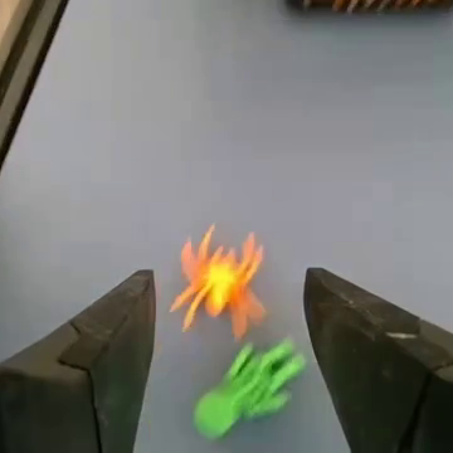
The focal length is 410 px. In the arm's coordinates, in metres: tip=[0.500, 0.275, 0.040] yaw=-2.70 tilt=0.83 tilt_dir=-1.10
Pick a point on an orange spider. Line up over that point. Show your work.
Orange spider: pixel (219, 283)
Going straight down, the gripper lands at: (224, 321)
Gap right in the picture ≈ -0.001 m
Gap up in the picture ≈ 0.012 m
Picture right, in the arm's axes = (cos(yaw), sin(yaw)) = (cos(-2.70), sin(-2.70)) = (-0.904, -0.427)
Picture up, in the arm's axes = (-sin(yaw), cos(yaw)) = (0.427, -0.904)
Move = gap right * picture right + gap up * picture up = -0.001 * (-0.904, -0.427) + 0.012 * (0.427, -0.904) = (0.006, -0.010) m
Goal = tip + move = (0.500, 0.275) + (0.006, -0.010) = (0.506, 0.265) m
Length of the move = sqrt(0.006^2 + (-0.010)^2) = 0.012 m
Already lined up (within 0.02 m)? 0.012 < 0.02, so yes
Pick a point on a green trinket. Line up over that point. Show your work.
Green trinket: pixel (251, 383)
Going straight down, the gripper lands at: (224, 321)
Gap right in the picture ≈ 0.007 m
Gap up in the picture ≈ -0.020 m
Picture right, in the arm's axes = (cos(yaw), sin(yaw)) = (cos(-2.70), sin(-2.70)) = (-0.904, -0.427)
Picture up, in the arm's axes = (-sin(yaw), cos(yaw)) = (0.427, -0.904)
Move = gap right * picture right + gap up * picture up = 0.007 * (-0.904, -0.427) + (-0.020) * (0.427, -0.904) = (-0.015, 0.015) m
Goal = tip + move = (0.500, 0.275) + (-0.015, 0.015) = (0.485, 0.290) m
Length of the move = sqrt((-0.015)^2 + 0.015^2) = 0.021 m
Already lined up (within 0.02 m)? 0.021 >= 0.02, so no
